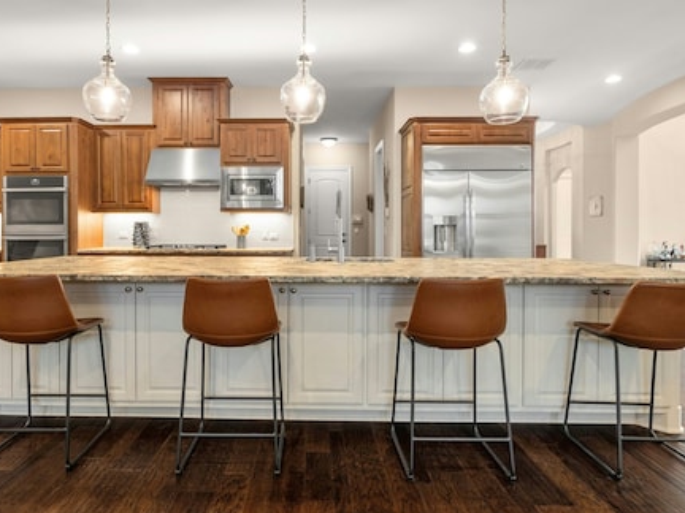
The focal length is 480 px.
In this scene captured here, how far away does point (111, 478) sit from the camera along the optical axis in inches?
85.8

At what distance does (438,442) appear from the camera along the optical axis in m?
2.68

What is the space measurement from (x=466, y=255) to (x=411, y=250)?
0.62m

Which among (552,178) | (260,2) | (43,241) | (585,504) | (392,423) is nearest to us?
(585,504)

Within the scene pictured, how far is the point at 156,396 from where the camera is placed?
9.02ft

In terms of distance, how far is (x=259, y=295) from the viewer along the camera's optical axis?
2245mm

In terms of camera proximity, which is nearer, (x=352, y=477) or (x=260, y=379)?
(x=352, y=477)

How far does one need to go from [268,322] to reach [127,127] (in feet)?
14.2

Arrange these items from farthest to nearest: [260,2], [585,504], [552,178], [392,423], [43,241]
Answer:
[552,178] → [43,241] → [260,2] → [392,423] → [585,504]

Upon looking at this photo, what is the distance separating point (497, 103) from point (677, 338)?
1.63 m

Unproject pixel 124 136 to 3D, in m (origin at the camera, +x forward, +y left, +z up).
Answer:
(5.53, 2.63, 1.44)

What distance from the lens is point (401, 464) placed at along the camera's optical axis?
2382 millimetres

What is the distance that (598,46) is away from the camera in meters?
4.86

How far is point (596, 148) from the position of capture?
8.42 meters

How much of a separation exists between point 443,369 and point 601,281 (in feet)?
3.07

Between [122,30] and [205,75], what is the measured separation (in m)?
1.34

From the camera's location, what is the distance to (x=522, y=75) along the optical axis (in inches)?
222

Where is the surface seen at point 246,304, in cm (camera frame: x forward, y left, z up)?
(223, 45, -22)

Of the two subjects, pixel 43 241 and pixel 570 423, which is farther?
pixel 43 241

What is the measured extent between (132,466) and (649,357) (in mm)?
2812

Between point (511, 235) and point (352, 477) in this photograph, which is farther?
point (511, 235)

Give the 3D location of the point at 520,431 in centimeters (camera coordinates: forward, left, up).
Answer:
(285, -99, -98)

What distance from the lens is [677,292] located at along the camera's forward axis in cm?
229
